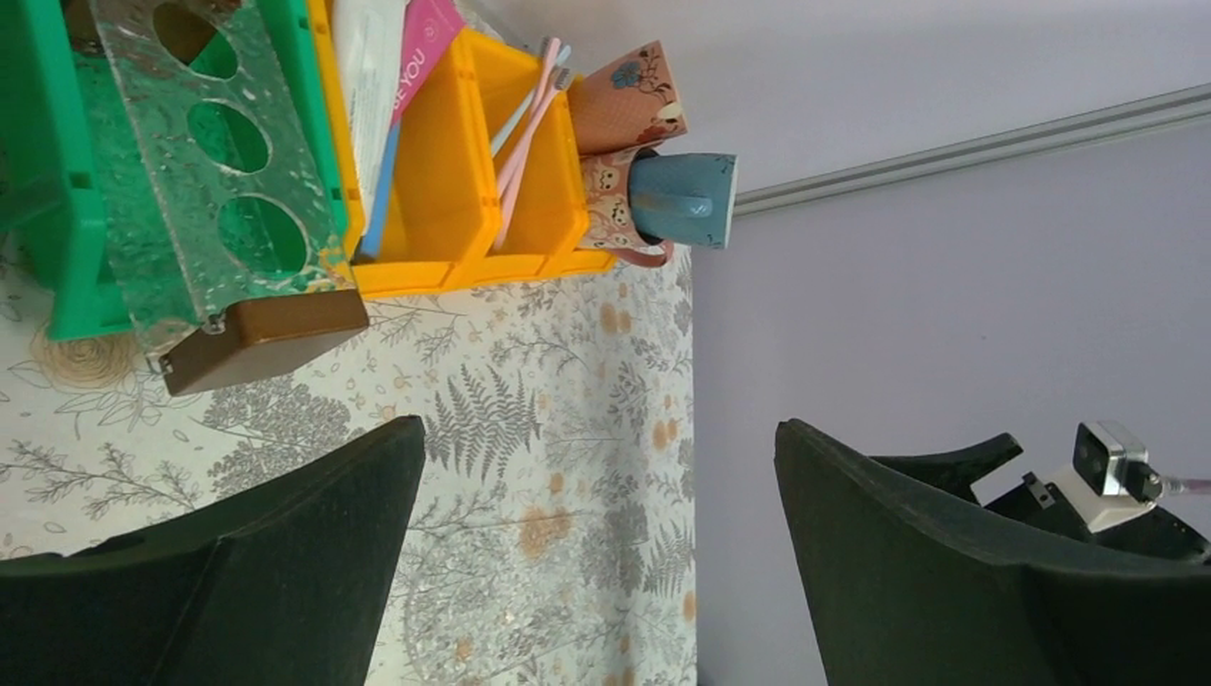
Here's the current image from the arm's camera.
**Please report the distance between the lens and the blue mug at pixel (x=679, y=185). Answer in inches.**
20.1 in

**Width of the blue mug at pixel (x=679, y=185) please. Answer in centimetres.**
8.8 cm

